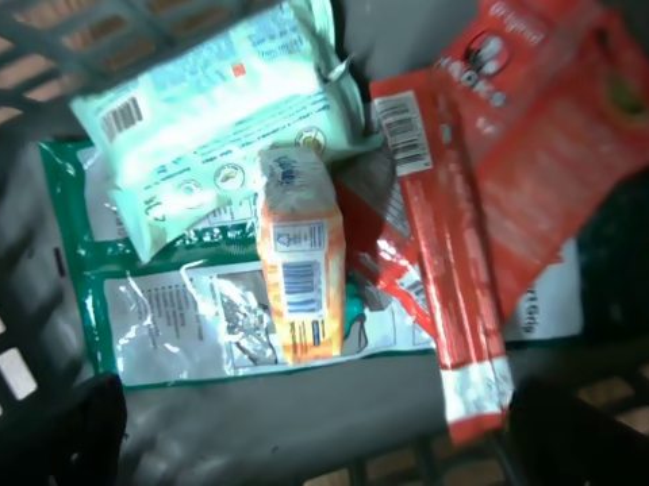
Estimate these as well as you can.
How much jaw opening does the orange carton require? Roughly 29 millimetres.
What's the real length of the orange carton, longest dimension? Looks like 87 millimetres.
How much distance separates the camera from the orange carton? The depth is 146 millimetres.
